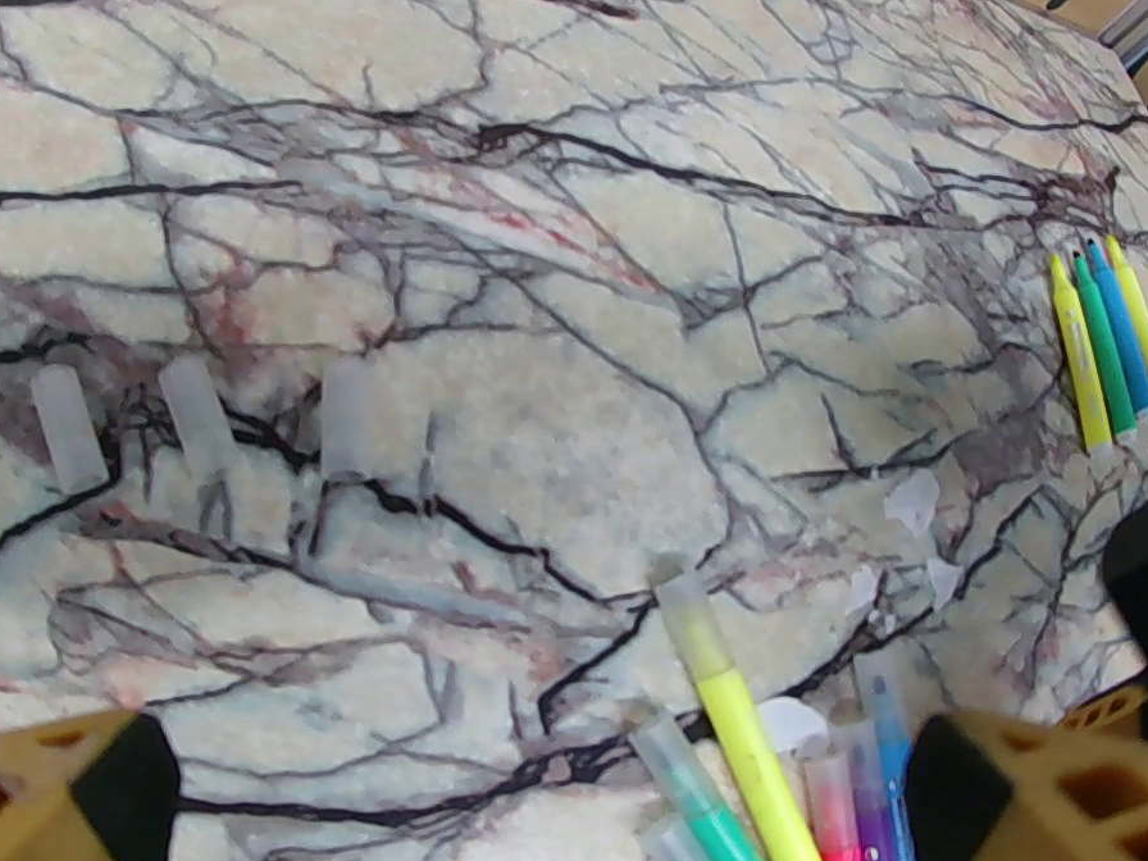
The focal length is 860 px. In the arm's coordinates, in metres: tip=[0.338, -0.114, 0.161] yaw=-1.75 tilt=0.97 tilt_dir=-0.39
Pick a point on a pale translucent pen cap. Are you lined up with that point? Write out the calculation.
Pale translucent pen cap: at (674, 852)
Going straight down, the gripper lands at: (346, 742)
Offset right in the image ≈ 0.100 m
Offset up in the image ≈ -0.038 m
Image right, in the arm's axes = (cos(yaw), sin(yaw)) = (cos(-1.75), sin(-1.75)) = (-0.178, -0.984)
Image up, in the arm's axes = (-sin(yaw), cos(yaw)) = (0.984, -0.178)
Move = offset right × image right + offset up × image up = 0.100 × (-0.178, -0.984) + (-0.038) × (0.984, -0.178) = (-0.055, -0.092) m
New position = tip + move = (0.338, -0.114) + (-0.055, -0.092) = (0.283, -0.206) m
Length of the move = √((-0.055)² + (-0.092)²) = 0.107 m
Lined up (within 0.02 m)? 0.107 ≥ 0.02, so no
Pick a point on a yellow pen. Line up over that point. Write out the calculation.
Yellow pen: at (686, 606)
Going straight down, the gripper lands at: (346, 742)
Offset right in the image ≈ 0.107 m
Offset up in the image ≈ 0.045 m
Image right, in the arm's axes = (cos(yaw), sin(yaw)) = (cos(-1.75), sin(-1.75)) = (-0.178, -0.984)
Image up, in the arm's axes = (-sin(yaw), cos(yaw)) = (0.984, -0.178)
Move = offset right × image right + offset up × image up = 0.107 × (-0.178, -0.984) + 0.045 × (0.984, -0.178) = (0.025, -0.113) m
New position = tip + move = (0.338, -0.114) + (0.025, -0.113) = (0.363, -0.227) m
Length of the move = √(0.025² + (-0.113)²) = 0.116 m
Lined up before the move (within 0.02 m)? 0.116 ≥ 0.02, so no
